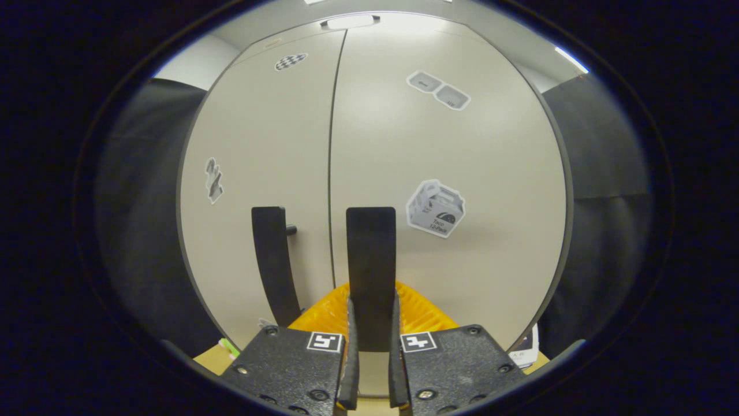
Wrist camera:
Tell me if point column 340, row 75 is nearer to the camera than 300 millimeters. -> yes
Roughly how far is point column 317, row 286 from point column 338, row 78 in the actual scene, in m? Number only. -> 0.232
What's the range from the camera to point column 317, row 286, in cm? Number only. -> 15.4
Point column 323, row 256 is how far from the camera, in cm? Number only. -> 15.1
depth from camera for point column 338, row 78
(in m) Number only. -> 0.139
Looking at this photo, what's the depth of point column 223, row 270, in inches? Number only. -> 6.4
